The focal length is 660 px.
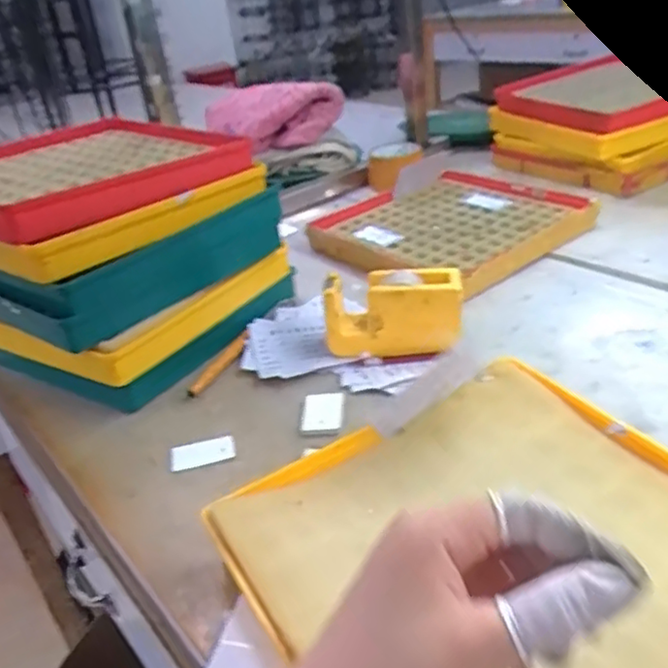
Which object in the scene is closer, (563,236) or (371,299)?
(371,299)

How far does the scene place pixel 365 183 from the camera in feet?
3.702

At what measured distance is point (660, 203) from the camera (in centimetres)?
92.8

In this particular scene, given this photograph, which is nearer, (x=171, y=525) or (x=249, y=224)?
(x=171, y=525)

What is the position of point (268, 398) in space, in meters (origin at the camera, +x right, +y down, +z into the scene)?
(-0.061, 0.060, 0.608)

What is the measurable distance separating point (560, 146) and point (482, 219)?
0.286 metres

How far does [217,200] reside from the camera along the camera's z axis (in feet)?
2.199

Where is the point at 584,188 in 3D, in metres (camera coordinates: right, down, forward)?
(0.364, -0.212, 0.956)

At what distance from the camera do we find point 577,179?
995mm

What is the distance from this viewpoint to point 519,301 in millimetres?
706

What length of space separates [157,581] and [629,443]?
1.090 feet

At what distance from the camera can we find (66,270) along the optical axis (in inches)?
21.62

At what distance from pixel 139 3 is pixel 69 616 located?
0.971 meters

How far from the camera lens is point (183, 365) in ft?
2.085

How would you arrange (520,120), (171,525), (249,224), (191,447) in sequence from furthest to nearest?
(520,120) → (249,224) → (191,447) → (171,525)

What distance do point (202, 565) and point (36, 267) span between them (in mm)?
278

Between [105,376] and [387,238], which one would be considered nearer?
[105,376]

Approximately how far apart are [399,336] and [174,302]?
21.6cm

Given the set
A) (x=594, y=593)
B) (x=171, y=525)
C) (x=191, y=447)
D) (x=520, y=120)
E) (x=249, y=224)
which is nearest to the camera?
(x=594, y=593)

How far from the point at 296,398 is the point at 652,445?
293 mm

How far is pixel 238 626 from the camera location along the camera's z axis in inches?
15.74

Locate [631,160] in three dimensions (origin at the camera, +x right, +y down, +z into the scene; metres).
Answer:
(0.412, -0.240, 0.908)

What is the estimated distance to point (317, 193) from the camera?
1090mm
